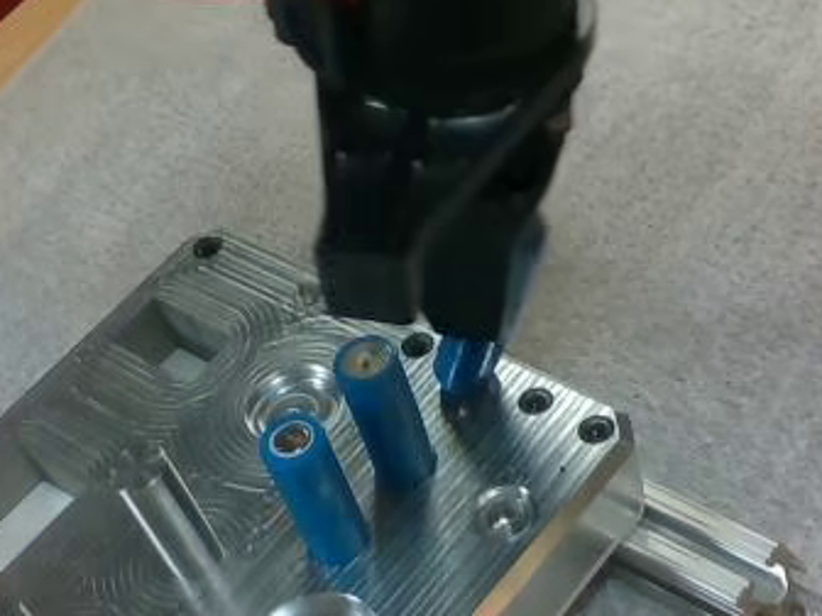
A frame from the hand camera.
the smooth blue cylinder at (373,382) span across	0.018 metres
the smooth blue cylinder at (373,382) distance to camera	0.395 metres
